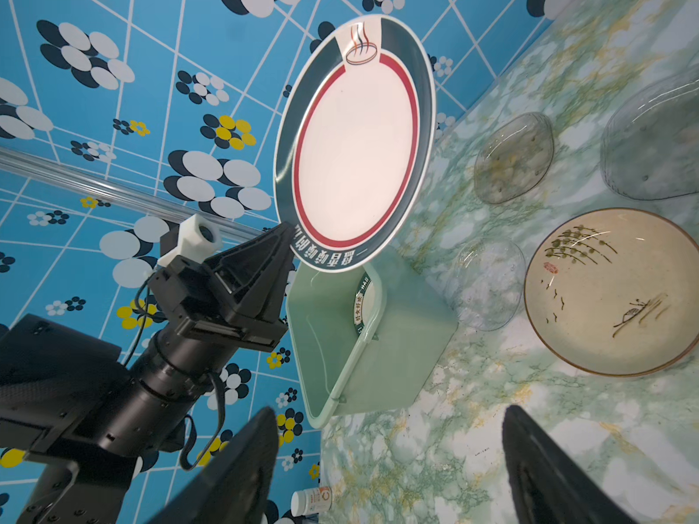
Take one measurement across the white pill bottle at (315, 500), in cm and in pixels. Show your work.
Real size ≈ 9.4 cm
Edge pixels: (290, 506), (332, 497)
Size in pixels = √((332 − 290)² + (506 − 497)²) = 43 px
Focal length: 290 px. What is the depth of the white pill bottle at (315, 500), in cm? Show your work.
Distance from the camera = focal length × real size ÷ size in pixels = 290 × 9.4 ÷ 43 = 63.4 cm
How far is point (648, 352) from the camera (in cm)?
29.7
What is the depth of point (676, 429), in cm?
27.4
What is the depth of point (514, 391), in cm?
40.0
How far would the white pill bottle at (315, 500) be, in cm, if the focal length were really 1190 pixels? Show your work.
Distance from the camera = focal length × real size ÷ size in pixels = 1190 × 9.4 ÷ 43 = 260.1 cm
